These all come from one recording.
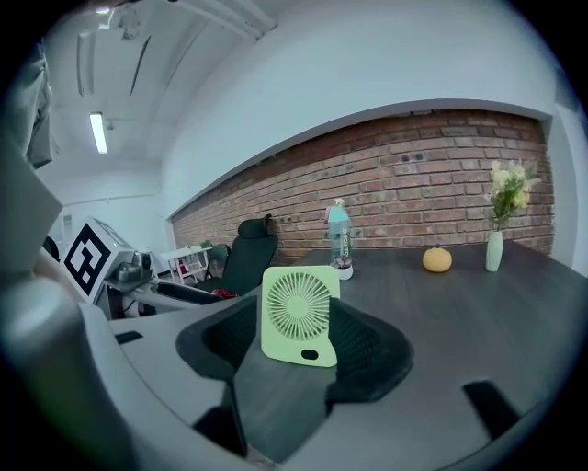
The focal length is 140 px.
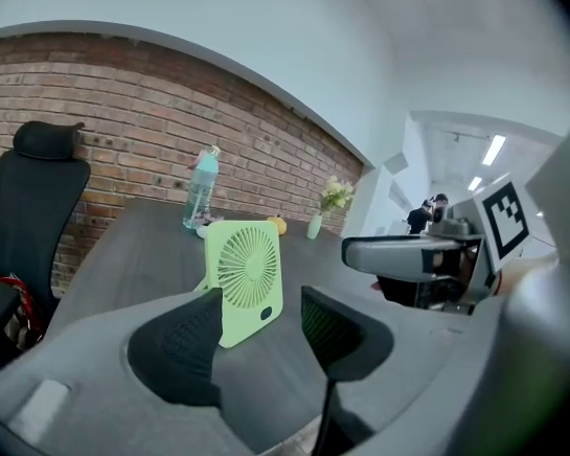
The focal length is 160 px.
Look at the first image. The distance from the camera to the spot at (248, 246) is 96.2 centimeters.
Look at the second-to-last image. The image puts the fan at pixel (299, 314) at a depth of 20.0 centimeters.
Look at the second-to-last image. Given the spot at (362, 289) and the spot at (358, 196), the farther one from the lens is the spot at (358, 196).
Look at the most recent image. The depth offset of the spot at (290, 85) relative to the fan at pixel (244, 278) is 40.0 centimeters.
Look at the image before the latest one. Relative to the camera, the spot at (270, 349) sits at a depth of 19.6 centimeters.
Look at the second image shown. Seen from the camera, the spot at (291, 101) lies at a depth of 69.1 centimeters.
